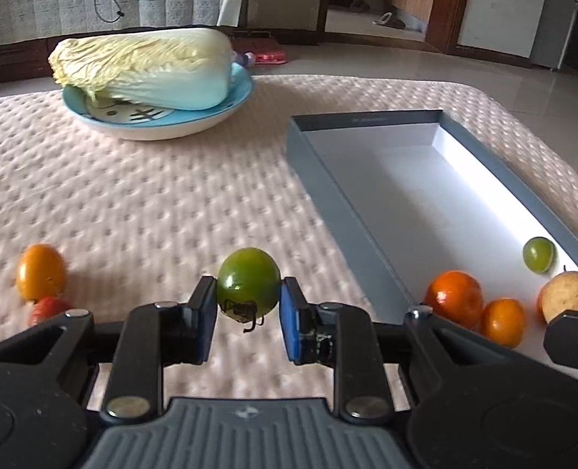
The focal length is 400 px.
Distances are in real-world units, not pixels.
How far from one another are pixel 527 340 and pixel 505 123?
36.8 cm

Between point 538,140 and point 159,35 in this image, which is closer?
point 159,35

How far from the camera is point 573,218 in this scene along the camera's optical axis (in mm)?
349

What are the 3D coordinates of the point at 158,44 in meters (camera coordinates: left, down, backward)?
(0.123, -0.181, -0.342)

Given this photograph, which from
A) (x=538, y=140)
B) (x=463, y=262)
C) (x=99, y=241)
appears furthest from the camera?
(x=538, y=140)

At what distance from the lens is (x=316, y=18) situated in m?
1.97

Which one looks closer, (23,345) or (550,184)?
(23,345)

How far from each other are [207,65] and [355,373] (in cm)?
34.4

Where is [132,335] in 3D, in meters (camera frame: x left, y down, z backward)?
(0.034, 0.023, -0.084)

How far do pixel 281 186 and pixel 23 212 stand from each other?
211mm

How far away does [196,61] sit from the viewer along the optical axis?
0.35 meters

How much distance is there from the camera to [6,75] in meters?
1.36

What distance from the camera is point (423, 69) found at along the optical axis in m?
2.11

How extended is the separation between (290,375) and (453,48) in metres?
2.73

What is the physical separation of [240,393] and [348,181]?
0.20 metres

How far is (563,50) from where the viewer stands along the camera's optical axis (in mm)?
2589

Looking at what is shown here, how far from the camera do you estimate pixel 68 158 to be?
322 mm

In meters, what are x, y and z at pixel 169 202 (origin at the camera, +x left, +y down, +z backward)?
(0.091, -0.024, -0.298)

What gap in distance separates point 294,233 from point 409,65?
216.3 centimetres

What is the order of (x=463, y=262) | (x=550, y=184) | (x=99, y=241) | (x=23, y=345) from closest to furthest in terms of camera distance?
1. (x=23, y=345)
2. (x=99, y=241)
3. (x=463, y=262)
4. (x=550, y=184)

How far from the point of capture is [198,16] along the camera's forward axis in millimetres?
1465

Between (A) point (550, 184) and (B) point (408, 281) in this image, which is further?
(A) point (550, 184)

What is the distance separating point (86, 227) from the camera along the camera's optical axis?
266 millimetres
